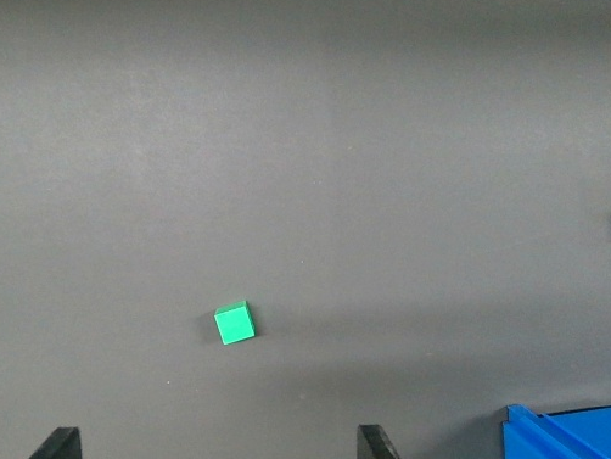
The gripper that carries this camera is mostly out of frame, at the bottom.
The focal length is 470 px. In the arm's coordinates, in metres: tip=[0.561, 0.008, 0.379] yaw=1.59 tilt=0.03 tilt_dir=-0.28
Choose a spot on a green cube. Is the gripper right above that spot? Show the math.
Green cube: at (231, 317)
Going straight down, the gripper lands at: (245, 294)
Error right in the image ≈ -0.014 m
Error up in the image ≈ -0.021 m
Image right, in the arm's axes = (cos(yaw), sin(yaw)) = (cos(1.59), sin(1.59)) = (-0.019, 1.000)
Image up, in the arm's axes = (-sin(yaw), cos(yaw)) = (-1.000, -0.019)
Move = error right × image right + error up × image up = -0.014 × (-0.019, 1.000) + (-0.021) × (-1.000, -0.019) = (0.021, -0.014) m
New position = tip + move = (0.561, 0.008) + (0.021, -0.014) = (0.582, -0.006) m
Length of the move = √(0.021² + (-0.014)²) = 0.025 m
Lined up (within 0.02 m)? 0.025 ≥ 0.02, so no
